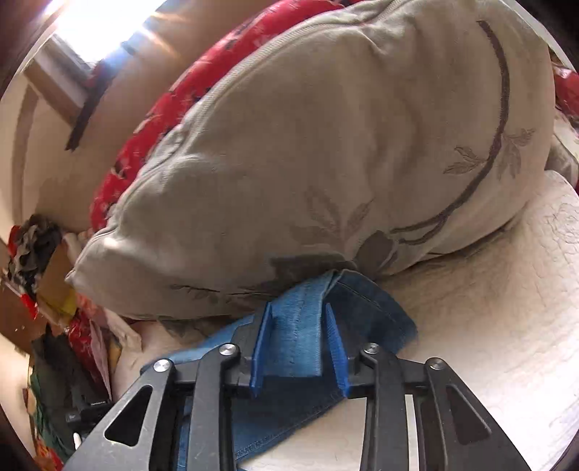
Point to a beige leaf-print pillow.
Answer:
[326,145]

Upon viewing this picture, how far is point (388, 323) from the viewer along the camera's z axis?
0.149 metres

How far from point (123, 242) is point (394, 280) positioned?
0.868 ft

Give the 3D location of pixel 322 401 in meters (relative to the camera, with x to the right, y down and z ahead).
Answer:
(0.025, 0.144, 0.171)

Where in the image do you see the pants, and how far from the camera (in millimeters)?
[300,326], 116 millimeters

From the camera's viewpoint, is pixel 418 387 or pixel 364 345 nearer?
pixel 418 387

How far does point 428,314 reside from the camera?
0.189 metres

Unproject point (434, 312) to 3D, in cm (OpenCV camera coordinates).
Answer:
(14.2, 6.6, 18.7)

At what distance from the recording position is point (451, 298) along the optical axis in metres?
0.184

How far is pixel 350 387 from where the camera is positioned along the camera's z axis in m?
0.062

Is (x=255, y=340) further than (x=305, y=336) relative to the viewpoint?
No

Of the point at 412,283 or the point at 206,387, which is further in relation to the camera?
the point at 412,283

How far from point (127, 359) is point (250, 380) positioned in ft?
2.232

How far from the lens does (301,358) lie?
103mm

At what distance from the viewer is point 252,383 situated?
0.210 feet

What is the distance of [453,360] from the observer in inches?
5.99

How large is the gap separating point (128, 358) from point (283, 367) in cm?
65.5

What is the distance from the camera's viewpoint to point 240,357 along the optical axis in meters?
0.075

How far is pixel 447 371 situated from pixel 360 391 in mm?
34
